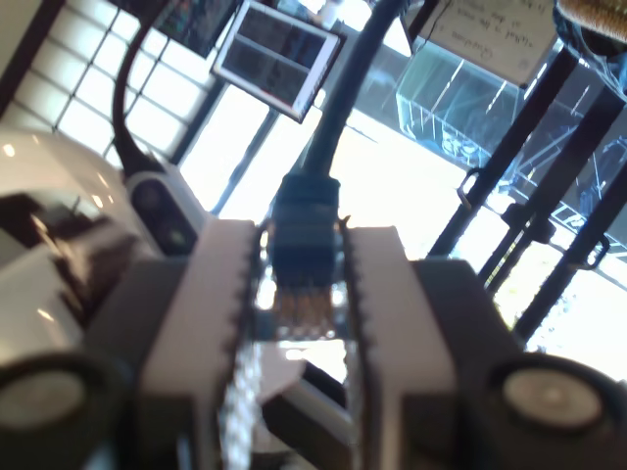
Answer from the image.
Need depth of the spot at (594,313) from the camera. 3.1 m
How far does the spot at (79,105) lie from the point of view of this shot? 3.4 m
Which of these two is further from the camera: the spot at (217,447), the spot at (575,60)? The spot at (575,60)
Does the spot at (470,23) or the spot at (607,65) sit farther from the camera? The spot at (470,23)
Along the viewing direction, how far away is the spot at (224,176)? 3.0 m
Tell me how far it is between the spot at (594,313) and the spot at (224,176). 2.0 m
